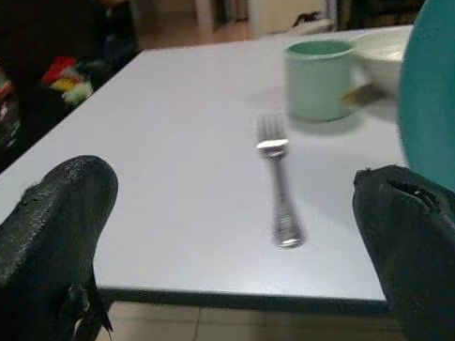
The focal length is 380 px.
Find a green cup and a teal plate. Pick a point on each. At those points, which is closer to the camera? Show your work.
Green cup: at (318, 64), depth ≈ 40.7 cm
Teal plate: at (449, 75), depth ≈ 19.7 cm
Depths: 19.7 < 40.7
Answer: teal plate
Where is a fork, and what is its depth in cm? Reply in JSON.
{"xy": [272, 142], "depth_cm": 40.0}
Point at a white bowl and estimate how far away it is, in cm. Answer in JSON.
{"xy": [387, 42], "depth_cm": 51.2}
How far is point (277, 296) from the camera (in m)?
0.234
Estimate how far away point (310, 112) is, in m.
0.437
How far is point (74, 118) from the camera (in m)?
0.567
